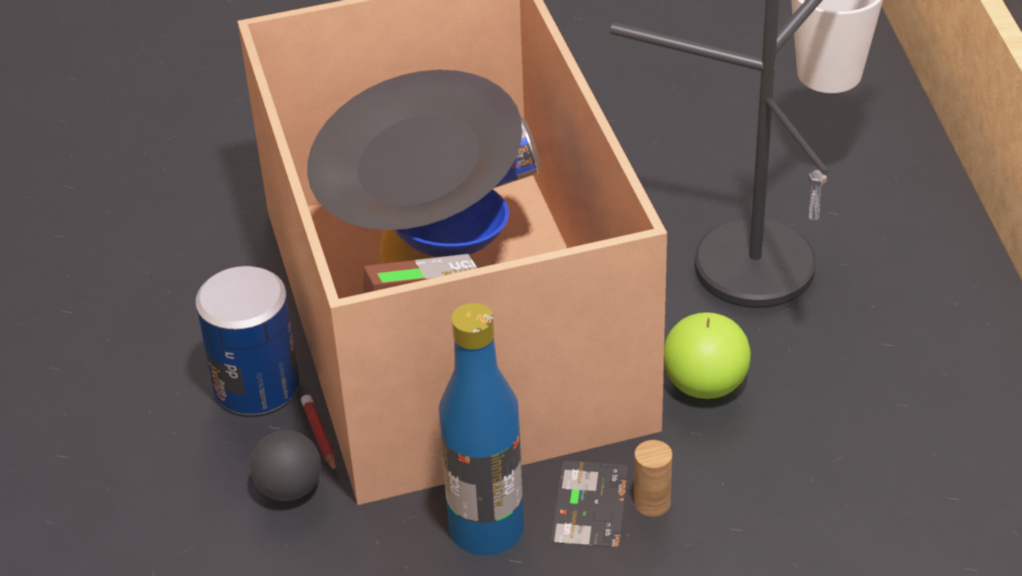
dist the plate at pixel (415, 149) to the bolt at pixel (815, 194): 0.35 metres
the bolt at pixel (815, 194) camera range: 1.53 metres
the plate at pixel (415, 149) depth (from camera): 1.65 metres
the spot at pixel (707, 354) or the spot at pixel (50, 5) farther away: The spot at pixel (50, 5)
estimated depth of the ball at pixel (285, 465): 1.53 metres
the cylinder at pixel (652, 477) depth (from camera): 1.51 metres
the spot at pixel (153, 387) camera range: 1.67 metres
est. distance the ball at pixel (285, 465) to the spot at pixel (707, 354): 0.36 metres
